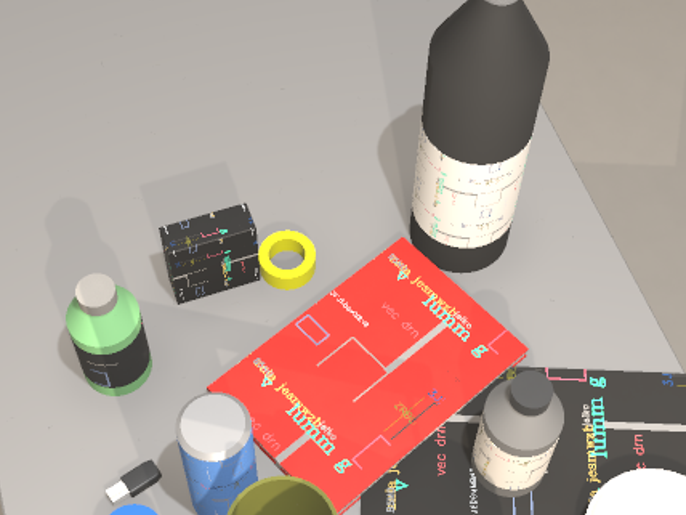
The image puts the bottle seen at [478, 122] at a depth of 90.1 centimeters.
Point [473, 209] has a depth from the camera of 99.2 centimeters.
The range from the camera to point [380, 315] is 103.4 centimeters.
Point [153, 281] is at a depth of 106.4 centimeters.
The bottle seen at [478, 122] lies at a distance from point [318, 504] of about 29.9 centimeters.
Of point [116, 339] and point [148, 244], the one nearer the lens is point [116, 339].
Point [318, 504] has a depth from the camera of 85.7 centimeters.
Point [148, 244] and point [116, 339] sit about 16.8 centimeters from each other.
